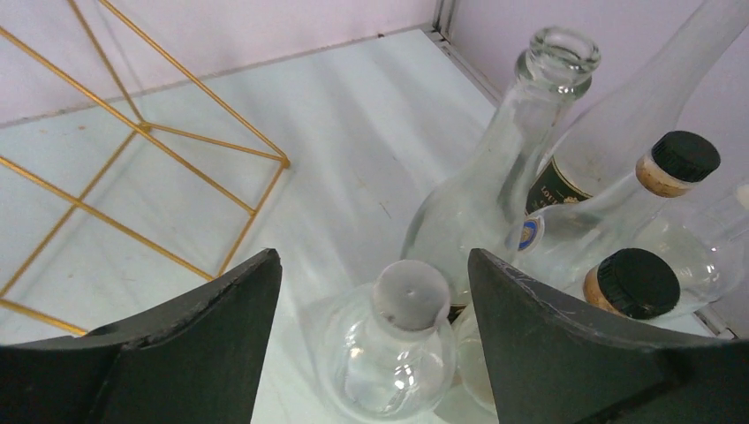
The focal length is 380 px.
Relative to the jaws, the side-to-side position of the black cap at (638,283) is 10.6 cm to the right.
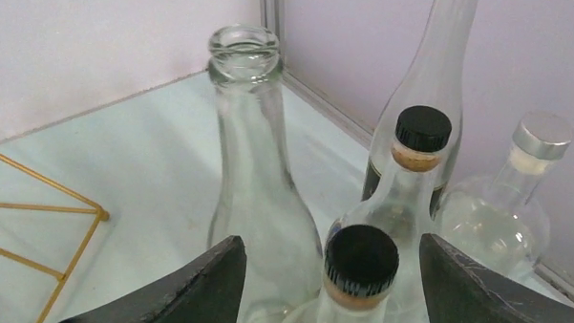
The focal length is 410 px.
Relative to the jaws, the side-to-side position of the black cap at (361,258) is 1.2 cm to the right.
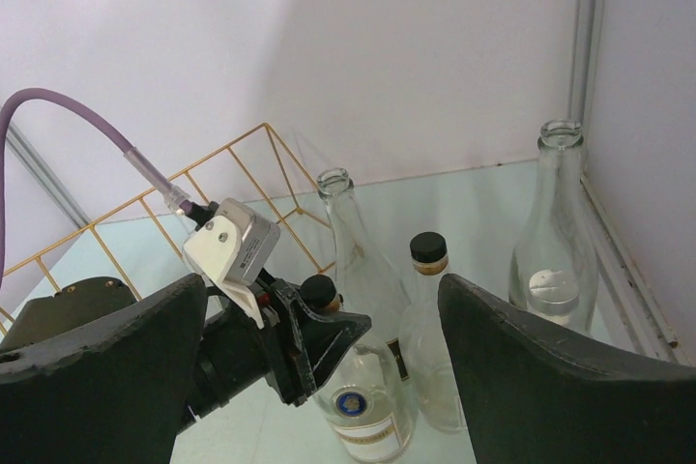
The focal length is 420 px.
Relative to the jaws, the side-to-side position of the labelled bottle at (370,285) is 5.1 cm to the right.
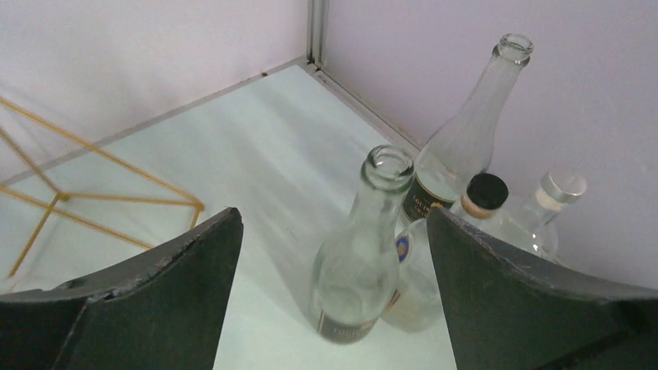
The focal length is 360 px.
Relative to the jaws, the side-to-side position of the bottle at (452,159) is 13.2 cm to the right.
